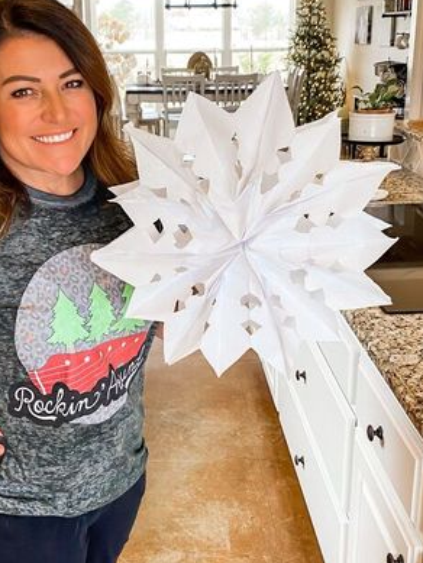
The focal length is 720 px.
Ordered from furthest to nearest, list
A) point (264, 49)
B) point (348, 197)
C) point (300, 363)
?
point (264, 49) > point (300, 363) > point (348, 197)

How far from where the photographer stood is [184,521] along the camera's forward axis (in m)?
2.32

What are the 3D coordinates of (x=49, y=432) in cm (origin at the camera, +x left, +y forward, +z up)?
(25, 115, -24)

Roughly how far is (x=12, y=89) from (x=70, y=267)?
10.8 inches

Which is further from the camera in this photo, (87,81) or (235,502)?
(235,502)

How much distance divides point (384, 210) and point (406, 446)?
1.25 metres

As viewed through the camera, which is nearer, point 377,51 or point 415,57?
point 415,57

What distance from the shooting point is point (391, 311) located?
1499mm

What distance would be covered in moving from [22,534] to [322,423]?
0.91 metres

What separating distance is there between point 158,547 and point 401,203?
1343mm

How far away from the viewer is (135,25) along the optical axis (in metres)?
9.02

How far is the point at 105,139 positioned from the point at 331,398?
0.90 meters

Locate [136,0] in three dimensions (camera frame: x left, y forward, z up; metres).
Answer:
(0.94, 8.91, 3.55)

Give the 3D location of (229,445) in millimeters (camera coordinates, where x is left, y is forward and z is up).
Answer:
(-64, 2715, -598)

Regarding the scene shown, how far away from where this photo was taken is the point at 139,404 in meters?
1.34

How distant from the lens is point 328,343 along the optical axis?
1783mm

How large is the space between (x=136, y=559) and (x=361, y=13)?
7.12 meters

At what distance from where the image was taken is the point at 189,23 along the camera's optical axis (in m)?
9.03

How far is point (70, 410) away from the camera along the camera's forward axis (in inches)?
44.6

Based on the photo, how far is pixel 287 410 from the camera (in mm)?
2418

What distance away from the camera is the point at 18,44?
3.36 feet

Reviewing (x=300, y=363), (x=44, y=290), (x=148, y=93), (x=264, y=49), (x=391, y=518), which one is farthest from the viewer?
(x=264, y=49)

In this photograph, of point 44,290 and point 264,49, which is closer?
point 44,290
